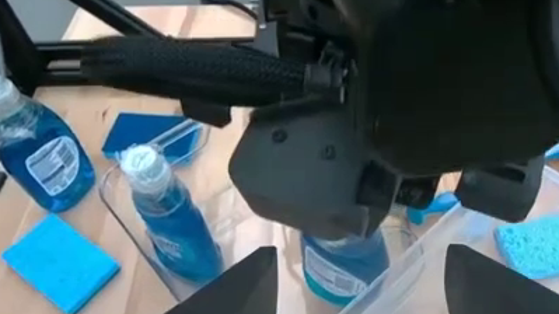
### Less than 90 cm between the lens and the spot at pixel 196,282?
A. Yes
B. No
A. Yes

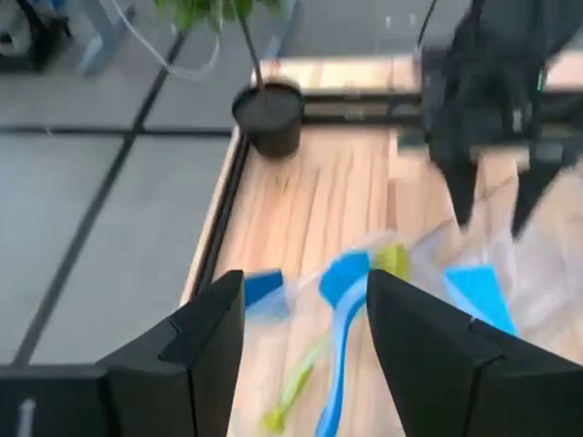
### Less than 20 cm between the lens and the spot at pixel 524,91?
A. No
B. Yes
A. No

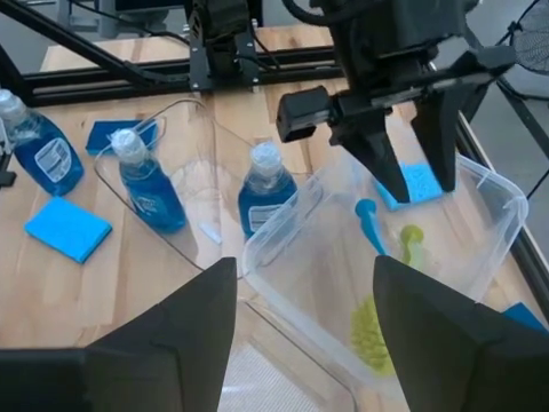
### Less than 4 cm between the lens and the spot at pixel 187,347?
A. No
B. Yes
A. No

